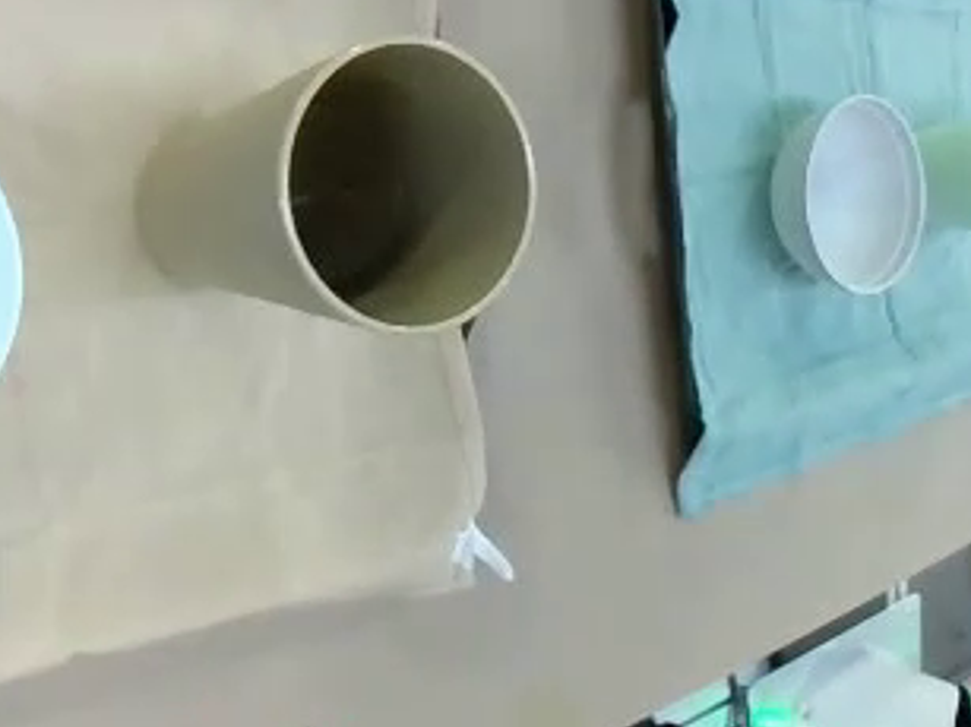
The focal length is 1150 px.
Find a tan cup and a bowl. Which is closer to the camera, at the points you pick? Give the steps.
Tan cup: at (365, 194), depth ~ 41.9 cm
Bowl: at (849, 169), depth ~ 68.2 cm
Compare the depths: 41.9 < 68.2
Closer: tan cup
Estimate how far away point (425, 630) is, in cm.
53.2
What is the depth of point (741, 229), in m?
0.646
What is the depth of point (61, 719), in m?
0.416
